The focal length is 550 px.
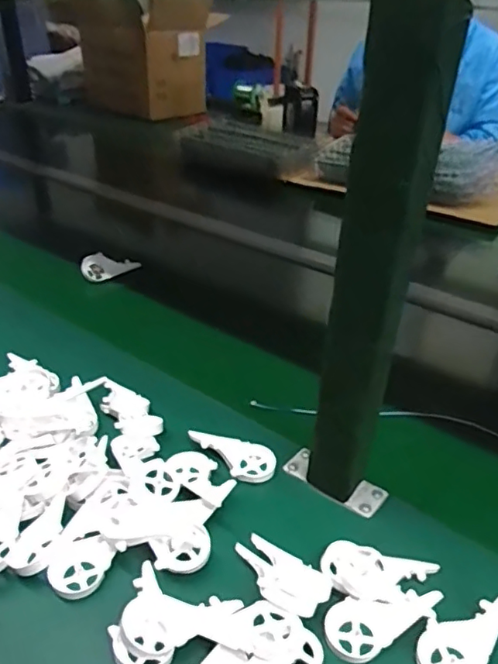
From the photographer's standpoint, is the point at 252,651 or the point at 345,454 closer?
the point at 252,651

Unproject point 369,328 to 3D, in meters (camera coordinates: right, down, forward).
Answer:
(0.095, 0.001, 0.443)

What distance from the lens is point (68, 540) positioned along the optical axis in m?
0.460

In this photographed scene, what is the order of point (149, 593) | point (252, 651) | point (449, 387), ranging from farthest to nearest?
point (449, 387) > point (149, 593) > point (252, 651)

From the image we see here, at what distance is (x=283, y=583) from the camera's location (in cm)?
41.5

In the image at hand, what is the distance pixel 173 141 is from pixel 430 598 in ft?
4.477

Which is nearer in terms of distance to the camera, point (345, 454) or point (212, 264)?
point (345, 454)

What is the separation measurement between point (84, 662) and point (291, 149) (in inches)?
48.58

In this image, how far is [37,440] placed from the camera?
1.770ft

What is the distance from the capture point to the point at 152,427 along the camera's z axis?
1.914ft

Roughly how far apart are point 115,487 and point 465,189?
1019 mm

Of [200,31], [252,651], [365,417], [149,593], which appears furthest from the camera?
[200,31]

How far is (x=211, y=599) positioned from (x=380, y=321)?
10.06 inches

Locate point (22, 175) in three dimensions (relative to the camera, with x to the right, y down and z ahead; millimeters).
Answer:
(-665, -443, 1667)

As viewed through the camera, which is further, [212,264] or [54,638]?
[212,264]

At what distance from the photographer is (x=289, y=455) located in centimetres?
57.1

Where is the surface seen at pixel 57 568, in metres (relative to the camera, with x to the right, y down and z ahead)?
(-0.162, 0.202, 0.443)

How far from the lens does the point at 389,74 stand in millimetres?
351

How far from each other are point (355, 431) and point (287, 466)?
9.4 centimetres

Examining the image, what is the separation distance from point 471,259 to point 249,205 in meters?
0.578

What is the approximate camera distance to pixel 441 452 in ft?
2.056

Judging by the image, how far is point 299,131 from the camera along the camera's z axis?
1.575m

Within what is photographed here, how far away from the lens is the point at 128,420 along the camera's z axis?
0.597 metres
